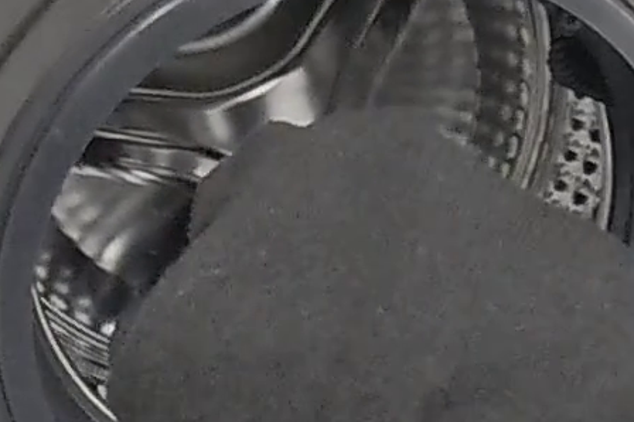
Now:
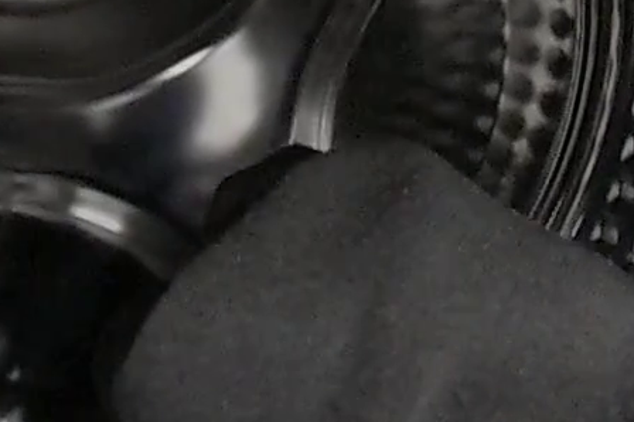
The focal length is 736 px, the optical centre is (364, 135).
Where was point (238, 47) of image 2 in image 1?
[298, 68]
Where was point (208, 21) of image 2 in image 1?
[281, 53]
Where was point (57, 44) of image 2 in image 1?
[194, 65]
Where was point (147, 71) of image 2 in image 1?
[246, 81]
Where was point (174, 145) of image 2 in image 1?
[260, 125]
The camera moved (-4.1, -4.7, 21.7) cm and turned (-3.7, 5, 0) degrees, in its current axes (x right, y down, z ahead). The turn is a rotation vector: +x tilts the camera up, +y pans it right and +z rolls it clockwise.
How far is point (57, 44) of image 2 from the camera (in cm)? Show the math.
In image 1: (194, 65)
Lens distortion: too large to triangulate
Estimated depth ≈ 28.9 cm
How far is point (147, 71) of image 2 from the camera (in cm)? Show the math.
In image 1: (246, 81)
Lens distortion: small
Without the rotation = (246, 81) rotated by (3.7, -5, 0) degrees = (178, 31)
Shift in y = 31 − 71 = -40 px
Pixels from centre = 31 − 135 = -104 px
Depth = (focal length × move down − pixels from centre × move ahead) / shift = (736 × (-4.7) − (-104) × 21.7) / (-40) = (-3459.2 − (-2256.8)) / (-40) = -1202.4 / (-40) = 30.1 cm
